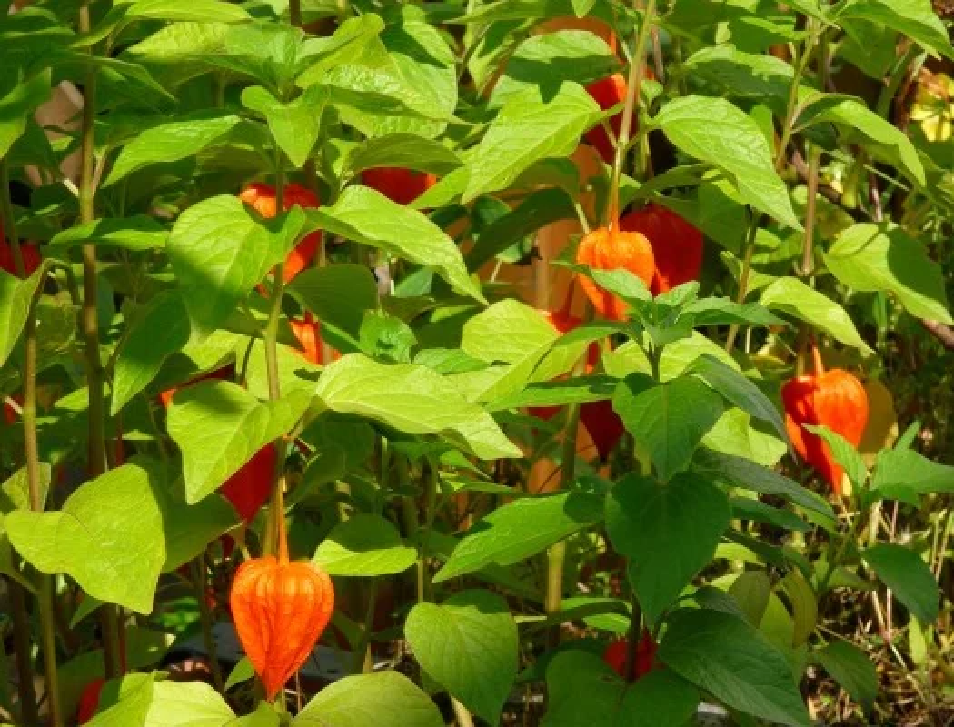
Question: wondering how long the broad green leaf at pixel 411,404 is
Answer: 89mm.

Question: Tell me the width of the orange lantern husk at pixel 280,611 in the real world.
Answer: 41mm.

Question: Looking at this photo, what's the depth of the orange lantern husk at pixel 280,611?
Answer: 1125mm.

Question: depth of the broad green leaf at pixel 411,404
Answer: 1133mm.

